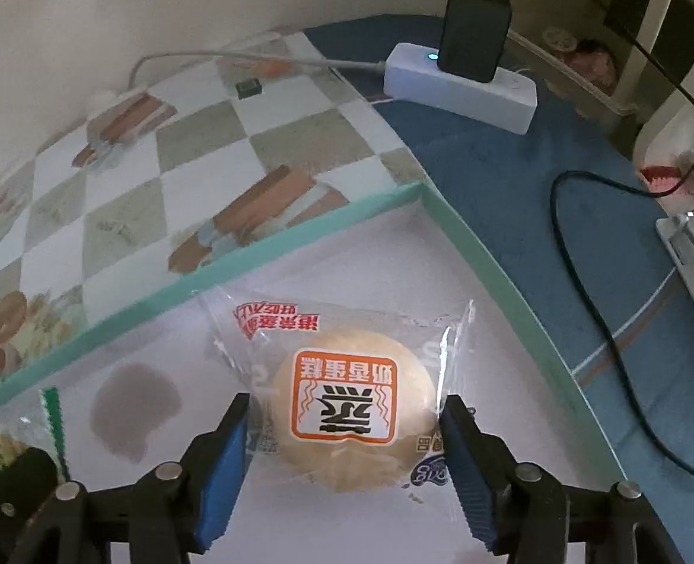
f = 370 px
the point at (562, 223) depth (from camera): 20 cm
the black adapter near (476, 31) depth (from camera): 19 cm
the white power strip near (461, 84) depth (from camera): 23 cm
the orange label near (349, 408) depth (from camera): 10 cm
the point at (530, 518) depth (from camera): 5 cm
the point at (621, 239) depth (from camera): 19 cm
